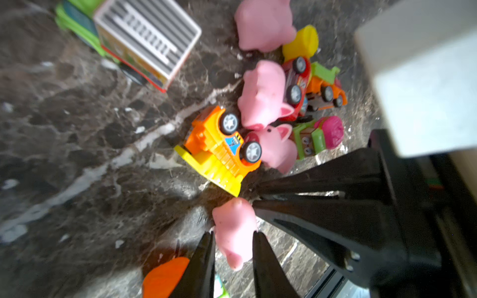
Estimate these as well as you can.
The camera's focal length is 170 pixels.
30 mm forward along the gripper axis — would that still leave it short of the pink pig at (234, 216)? no
